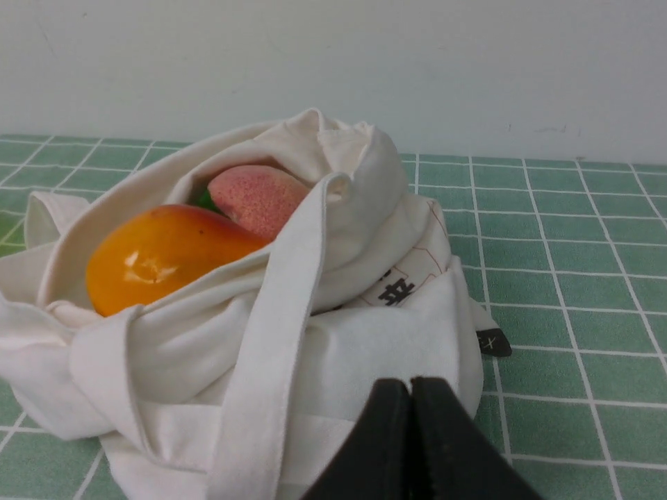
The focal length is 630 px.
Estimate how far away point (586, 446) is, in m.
0.32
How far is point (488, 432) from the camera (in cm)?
32.4
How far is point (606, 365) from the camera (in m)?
0.37
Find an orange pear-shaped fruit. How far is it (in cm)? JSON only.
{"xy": [160, 253], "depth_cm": 28.1}
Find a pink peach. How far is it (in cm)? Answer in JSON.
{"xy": [258, 198], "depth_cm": 34.6}
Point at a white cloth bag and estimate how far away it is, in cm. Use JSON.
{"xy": [363, 348], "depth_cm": 25.1}
